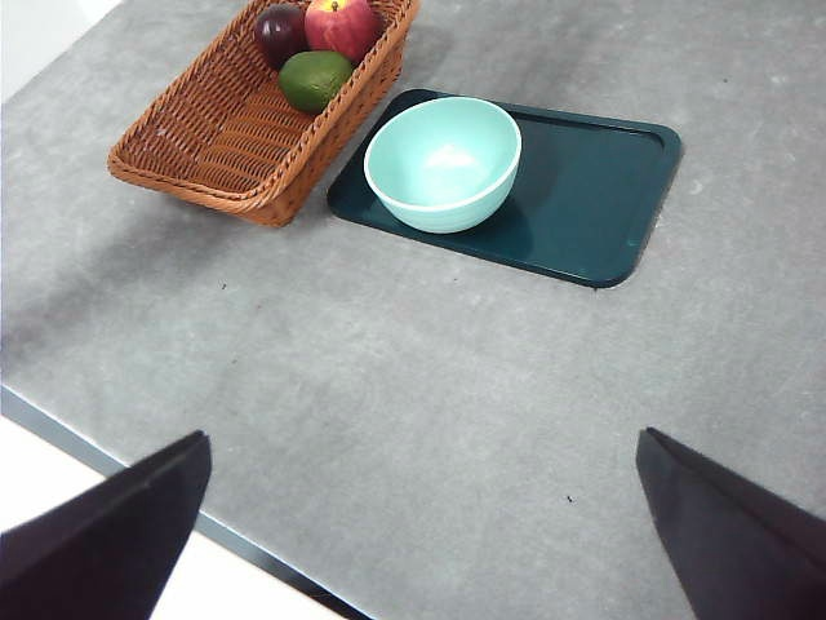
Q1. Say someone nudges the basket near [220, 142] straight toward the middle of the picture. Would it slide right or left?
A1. Right

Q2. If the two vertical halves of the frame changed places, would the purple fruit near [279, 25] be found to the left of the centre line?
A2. No

